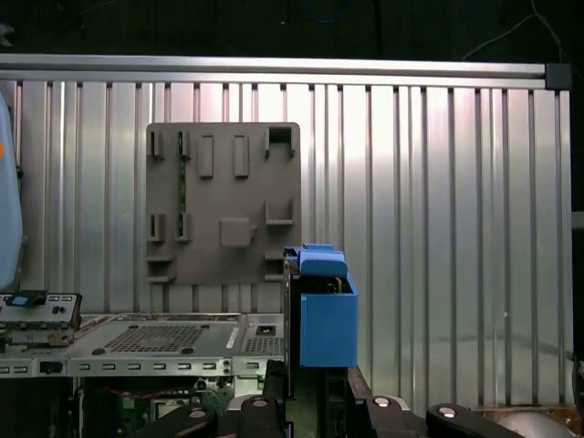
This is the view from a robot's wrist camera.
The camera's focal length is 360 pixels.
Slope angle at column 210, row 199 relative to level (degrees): 1
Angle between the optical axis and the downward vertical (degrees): 3
